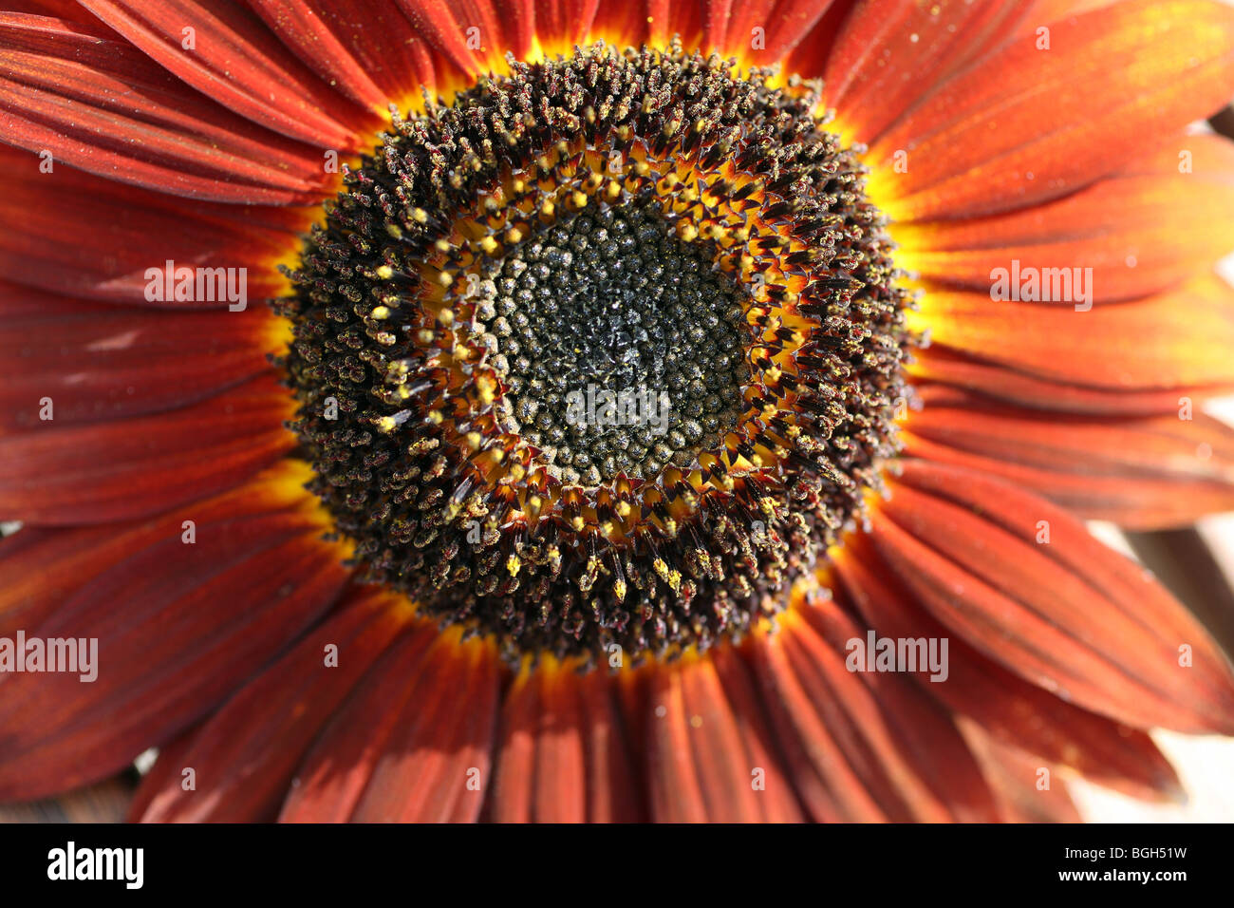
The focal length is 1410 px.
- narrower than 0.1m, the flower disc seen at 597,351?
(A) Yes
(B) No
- A
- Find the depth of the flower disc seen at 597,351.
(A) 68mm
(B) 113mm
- B
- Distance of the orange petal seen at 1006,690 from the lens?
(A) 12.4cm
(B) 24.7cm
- A
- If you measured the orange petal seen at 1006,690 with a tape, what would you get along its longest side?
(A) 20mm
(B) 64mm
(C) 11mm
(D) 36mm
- D
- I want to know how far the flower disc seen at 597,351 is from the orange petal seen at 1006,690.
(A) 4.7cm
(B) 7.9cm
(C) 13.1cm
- A
